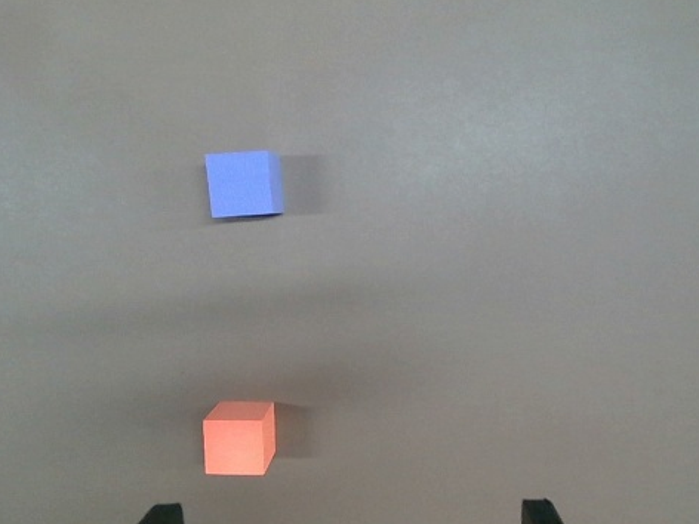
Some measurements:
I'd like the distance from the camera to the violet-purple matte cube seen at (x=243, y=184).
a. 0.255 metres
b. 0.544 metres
b.
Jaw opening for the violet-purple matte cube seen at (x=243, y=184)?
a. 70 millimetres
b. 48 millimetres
a.
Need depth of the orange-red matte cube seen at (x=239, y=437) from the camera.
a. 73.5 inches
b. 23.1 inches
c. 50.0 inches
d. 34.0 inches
b.
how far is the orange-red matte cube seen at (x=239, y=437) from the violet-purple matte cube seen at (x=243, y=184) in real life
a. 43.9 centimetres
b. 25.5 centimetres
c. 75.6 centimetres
b.
